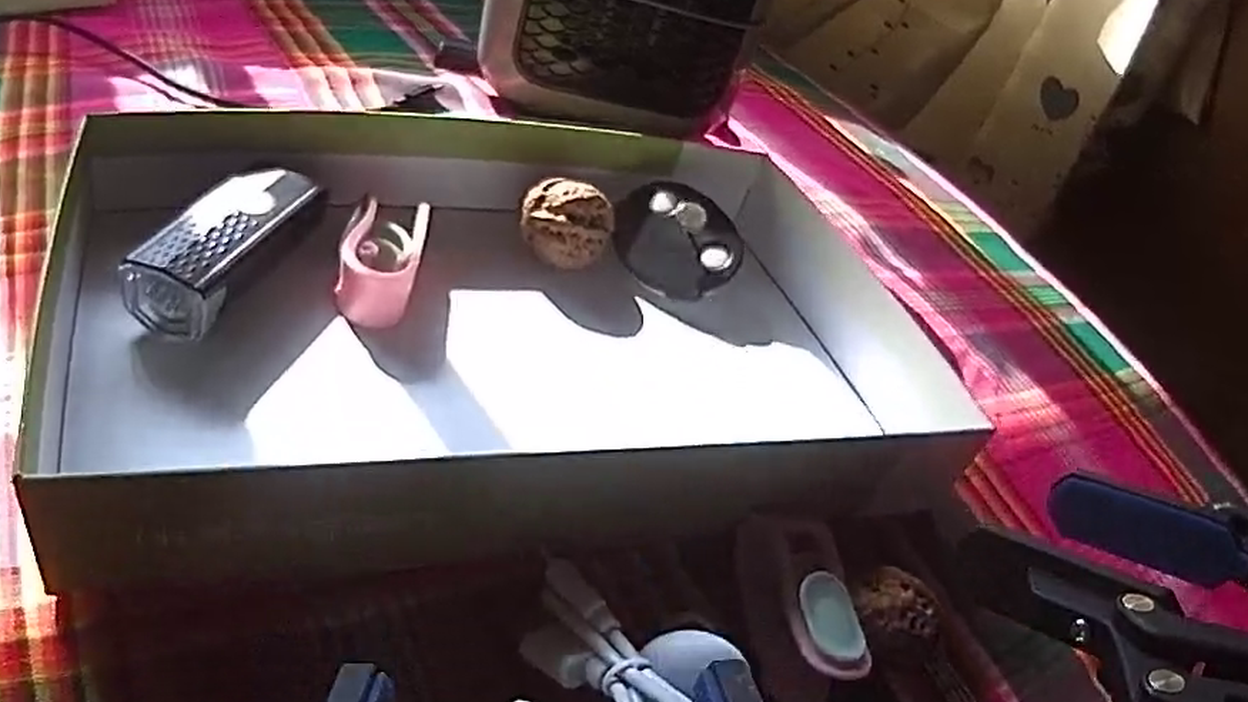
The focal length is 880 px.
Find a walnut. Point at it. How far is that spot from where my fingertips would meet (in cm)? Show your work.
Where the fingertips would meet: at (537, 690), depth ≈ 13.1 cm
Walnut: at (566, 223), depth ≈ 26.0 cm
Ahead = object depth - fingertip depth = 26.0 - 13.1 = 12.9 cm
Right of the fingertips ≈ 0.9 cm
Down from the fingertips ≈ -10.7 cm
Straight-line distance = √(ahead² + right² + down²) = √(12.9² + 0.9² + (-10.7)²) = 16.8 cm
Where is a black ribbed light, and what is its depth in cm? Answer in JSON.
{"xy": [221, 248], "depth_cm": 20.9}
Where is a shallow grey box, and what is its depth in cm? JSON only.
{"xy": [485, 477], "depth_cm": 16.8}
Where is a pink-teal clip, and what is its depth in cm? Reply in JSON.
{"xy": [827, 619], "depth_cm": 18.1}
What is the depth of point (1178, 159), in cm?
78.1
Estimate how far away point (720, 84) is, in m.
0.346
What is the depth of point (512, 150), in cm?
27.7
